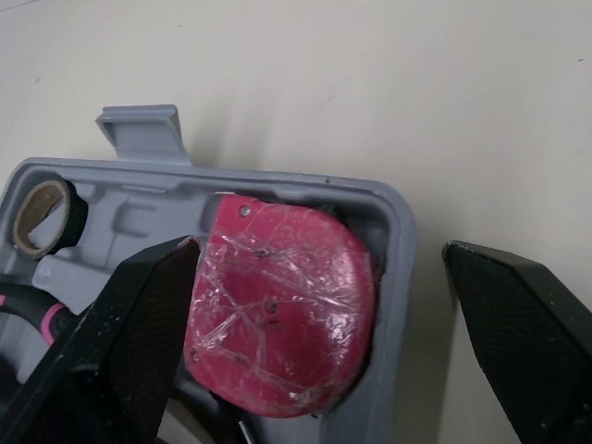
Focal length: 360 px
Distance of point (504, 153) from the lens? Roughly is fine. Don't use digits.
ten centimetres
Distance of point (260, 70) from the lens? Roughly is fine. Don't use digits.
fifteen centimetres
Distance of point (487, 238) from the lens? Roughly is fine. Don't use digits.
ten centimetres
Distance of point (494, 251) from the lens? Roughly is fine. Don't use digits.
eight centimetres
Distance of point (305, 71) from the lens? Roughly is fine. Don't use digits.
fourteen centimetres
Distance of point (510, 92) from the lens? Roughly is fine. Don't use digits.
eleven centimetres
